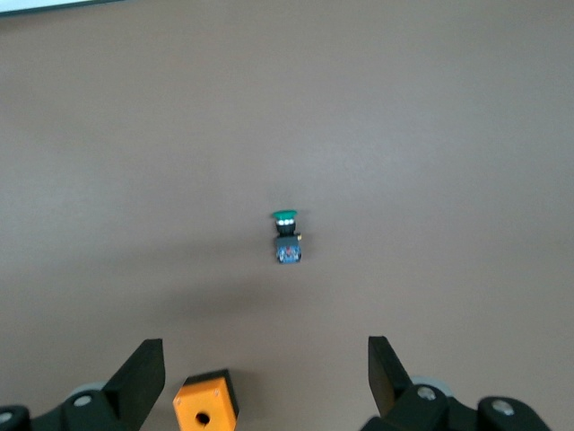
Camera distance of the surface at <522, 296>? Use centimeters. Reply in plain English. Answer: In camera coordinates, the surface at <522, 296> has a depth of 53.6 centimeters.
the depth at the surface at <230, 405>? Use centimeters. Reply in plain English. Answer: The surface at <230, 405> is at a depth of 52.7 centimeters.
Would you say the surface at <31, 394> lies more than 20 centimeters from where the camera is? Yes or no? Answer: yes
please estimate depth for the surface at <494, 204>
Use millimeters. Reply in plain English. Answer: The distance between the lens and the surface at <494, 204> is 528 millimeters.
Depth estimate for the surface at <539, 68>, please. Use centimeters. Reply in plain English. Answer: Seen from the camera, the surface at <539, 68> lies at a depth of 51.1 centimeters.
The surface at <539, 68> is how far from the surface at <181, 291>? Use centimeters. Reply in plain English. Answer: distance from the surface at <181, 291> to the surface at <539, 68> is roughly 64.4 centimeters
